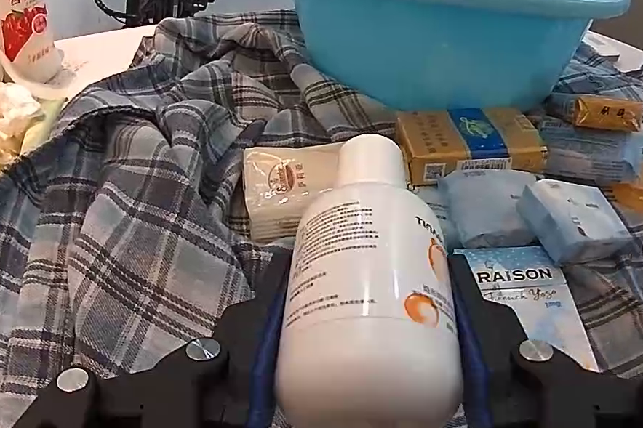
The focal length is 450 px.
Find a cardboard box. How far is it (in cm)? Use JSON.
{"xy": [468, 139], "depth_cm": 25.8}
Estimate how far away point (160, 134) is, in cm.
23.2
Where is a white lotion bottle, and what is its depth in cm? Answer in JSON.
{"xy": [367, 355], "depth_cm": 7.3}
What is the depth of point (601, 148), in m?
0.272
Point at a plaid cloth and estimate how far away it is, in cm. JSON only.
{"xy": [105, 250], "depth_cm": 17.2}
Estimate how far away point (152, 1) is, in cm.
132.6
